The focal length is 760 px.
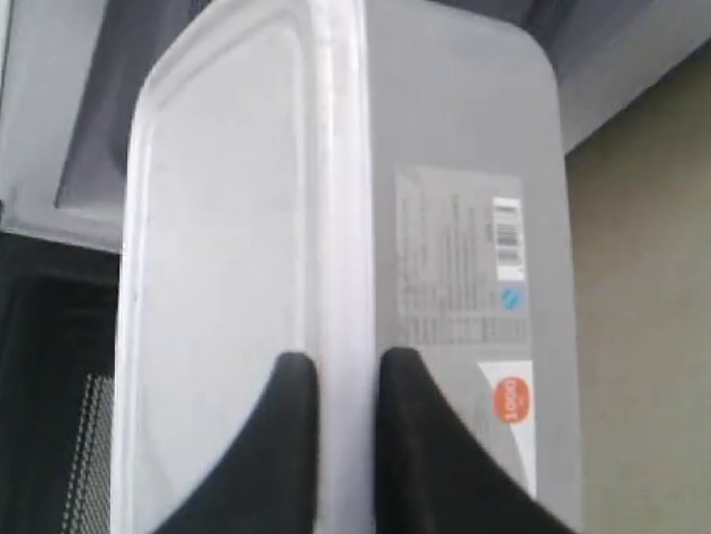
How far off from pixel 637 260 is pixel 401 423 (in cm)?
26.5

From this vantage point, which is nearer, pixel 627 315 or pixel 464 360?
pixel 464 360

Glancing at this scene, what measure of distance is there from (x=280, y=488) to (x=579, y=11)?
28.3cm

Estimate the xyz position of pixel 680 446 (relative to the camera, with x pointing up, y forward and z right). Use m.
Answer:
(-0.066, 0.294, 0.121)

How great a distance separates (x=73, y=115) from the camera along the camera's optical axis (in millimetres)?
336

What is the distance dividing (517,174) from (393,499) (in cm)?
10.2

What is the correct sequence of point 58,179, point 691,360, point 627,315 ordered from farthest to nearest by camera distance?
point 58,179, point 627,315, point 691,360

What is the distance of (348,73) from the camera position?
0.394ft

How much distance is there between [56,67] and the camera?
30.6 centimetres

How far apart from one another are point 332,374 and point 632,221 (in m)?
0.265

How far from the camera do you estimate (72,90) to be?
32.0cm

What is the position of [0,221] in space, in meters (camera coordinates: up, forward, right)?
(0.024, 0.399, -0.184)

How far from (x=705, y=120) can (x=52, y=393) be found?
0.322 m

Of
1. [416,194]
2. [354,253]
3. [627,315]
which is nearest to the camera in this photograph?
[354,253]

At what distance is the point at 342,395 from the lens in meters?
0.102

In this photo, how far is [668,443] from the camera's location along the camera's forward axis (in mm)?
300

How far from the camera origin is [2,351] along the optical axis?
378 millimetres

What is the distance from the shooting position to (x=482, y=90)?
0.163 m

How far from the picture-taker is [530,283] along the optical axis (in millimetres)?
161

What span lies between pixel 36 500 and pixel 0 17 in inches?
8.42

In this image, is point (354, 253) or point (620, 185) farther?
point (620, 185)

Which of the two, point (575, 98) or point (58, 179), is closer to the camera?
point (575, 98)

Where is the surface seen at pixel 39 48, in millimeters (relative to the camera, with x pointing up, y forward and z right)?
(85, 294, -123)
